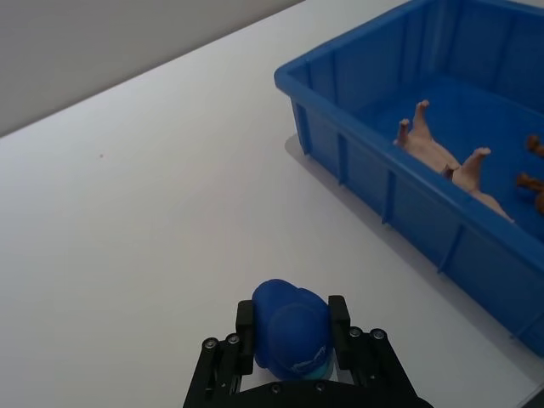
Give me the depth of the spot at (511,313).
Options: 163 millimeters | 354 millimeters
163 millimeters
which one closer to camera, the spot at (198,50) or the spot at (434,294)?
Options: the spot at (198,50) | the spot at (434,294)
the spot at (434,294)
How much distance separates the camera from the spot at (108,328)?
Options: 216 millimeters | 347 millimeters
216 millimeters
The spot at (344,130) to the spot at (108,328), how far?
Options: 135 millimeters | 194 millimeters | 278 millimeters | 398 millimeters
194 millimeters
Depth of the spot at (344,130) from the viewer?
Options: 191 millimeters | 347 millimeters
191 millimeters
